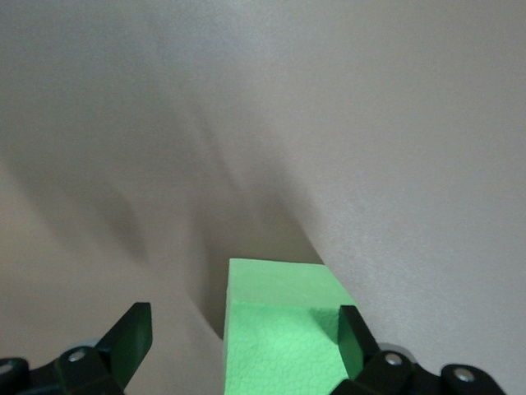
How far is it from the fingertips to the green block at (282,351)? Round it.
About 0.03 m.
